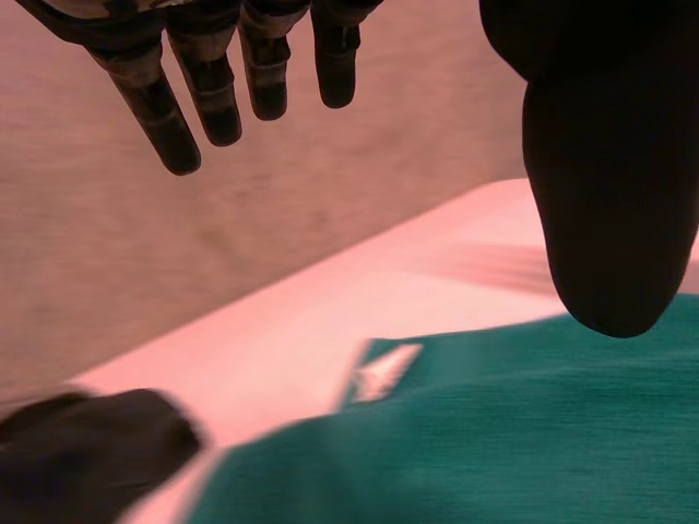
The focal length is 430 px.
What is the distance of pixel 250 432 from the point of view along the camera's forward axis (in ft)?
1.070

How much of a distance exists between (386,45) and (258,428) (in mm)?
701

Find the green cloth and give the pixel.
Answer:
(524,437)

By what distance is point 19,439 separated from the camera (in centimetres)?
30.1

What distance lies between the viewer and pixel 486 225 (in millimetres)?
647

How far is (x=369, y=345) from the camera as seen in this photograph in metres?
0.399

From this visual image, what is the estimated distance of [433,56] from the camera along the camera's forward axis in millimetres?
830

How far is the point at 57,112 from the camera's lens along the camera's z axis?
53.3 cm

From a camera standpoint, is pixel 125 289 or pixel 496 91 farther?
pixel 496 91

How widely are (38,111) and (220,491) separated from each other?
0.515 meters

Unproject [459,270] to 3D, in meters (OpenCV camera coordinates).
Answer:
(0.130, 0.005, 0.512)

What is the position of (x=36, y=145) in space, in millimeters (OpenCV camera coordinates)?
(-388, -149, 525)

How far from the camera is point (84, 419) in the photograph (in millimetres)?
328

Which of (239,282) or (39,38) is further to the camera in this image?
(239,282)

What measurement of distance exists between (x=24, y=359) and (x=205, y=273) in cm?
25.0

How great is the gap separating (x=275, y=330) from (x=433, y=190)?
498 mm

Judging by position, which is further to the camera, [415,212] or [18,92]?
[415,212]

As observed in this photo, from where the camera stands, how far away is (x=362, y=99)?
76.0cm

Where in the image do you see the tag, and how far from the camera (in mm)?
(382, 371), 349 mm
